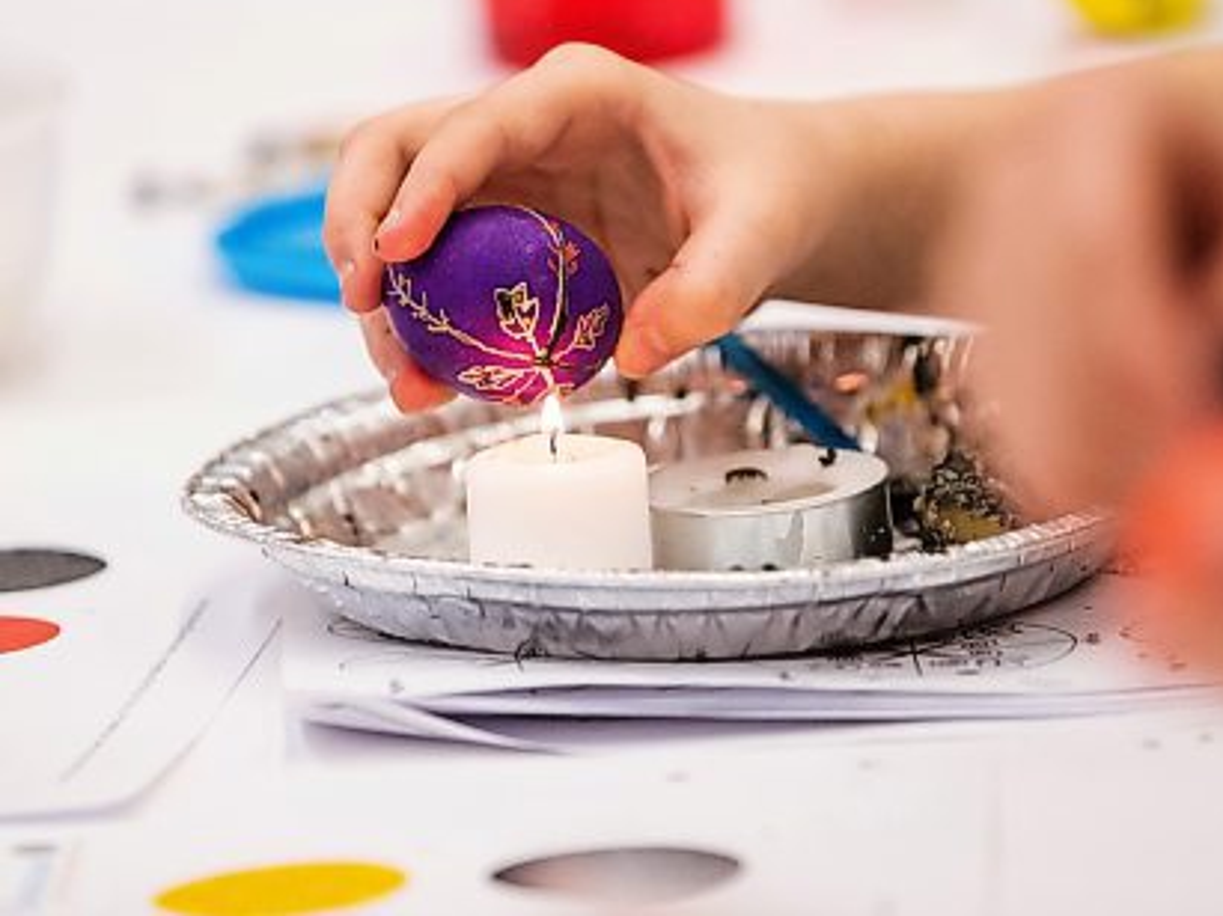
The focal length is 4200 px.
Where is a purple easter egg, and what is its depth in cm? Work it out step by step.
Position in the image: (507, 304)
Edges: (385, 295), (623, 313)
Span in pixels = √((623 − 385)² + (313 − 295)²) = 239 px
Actual span ≈ 4.1 cm
Distance from the camera = focal length × actual span ÷ span in pixels = 4200 × 4.1 ÷ 239 = 72.1 cm
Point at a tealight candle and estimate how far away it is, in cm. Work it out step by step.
Position in the image: (772, 510)
Edges: (653, 515), (888, 501)
Span in pixels = √((888 − 653)² + (515 − 501)²) = 235 px
Actual span ≈ 4.1 cm
Distance from the camera = focal length × actual span ÷ span in pixels = 4200 × 4.1 ÷ 235 = 73.3 cm
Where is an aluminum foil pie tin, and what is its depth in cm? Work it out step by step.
Position in the image: (427, 581)
Edges: (185, 510), (1096, 518)
Span in pixels = √((1096 − 185)² + (518 − 510)²) = 911 px
Actual span ≈ 16.1 cm
Distance from the camera = focal length × actual span ÷ span in pixels = 4200 × 16.1 ÷ 911 = 74.2 cm
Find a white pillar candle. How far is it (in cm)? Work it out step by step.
Position in the image: (560, 501)
Edges: (465, 495), (647, 507)
Span in pixels = √((647 − 465)² + (507 − 495)²) = 182 px
Actual span ≈ 3.1 cm
Distance from the camera = focal length × actual span ÷ span in pixels = 4200 × 3.1 ÷ 182 = 71.5 cm
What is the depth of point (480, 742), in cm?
68.6
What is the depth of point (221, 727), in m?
0.70
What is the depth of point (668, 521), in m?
0.73
